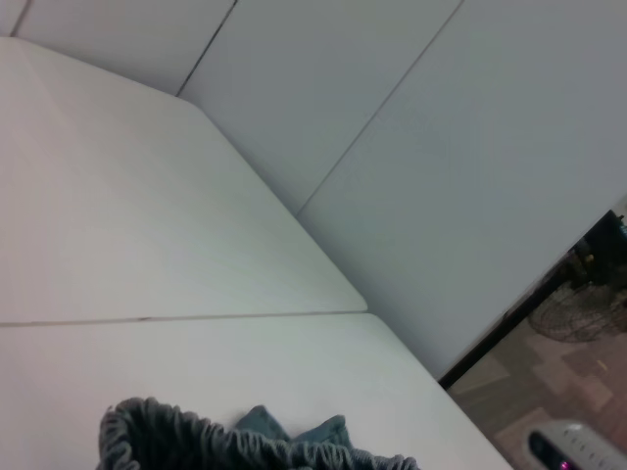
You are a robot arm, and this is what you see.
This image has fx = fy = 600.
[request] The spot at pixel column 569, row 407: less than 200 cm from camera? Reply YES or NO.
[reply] NO.
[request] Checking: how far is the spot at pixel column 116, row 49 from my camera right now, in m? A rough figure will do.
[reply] 1.08
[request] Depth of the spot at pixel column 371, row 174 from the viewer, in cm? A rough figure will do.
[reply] 102
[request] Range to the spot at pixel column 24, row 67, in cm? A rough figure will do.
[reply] 89
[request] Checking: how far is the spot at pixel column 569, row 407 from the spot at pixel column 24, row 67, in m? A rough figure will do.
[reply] 3.22
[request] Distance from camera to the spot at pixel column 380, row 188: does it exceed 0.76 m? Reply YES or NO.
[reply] YES.
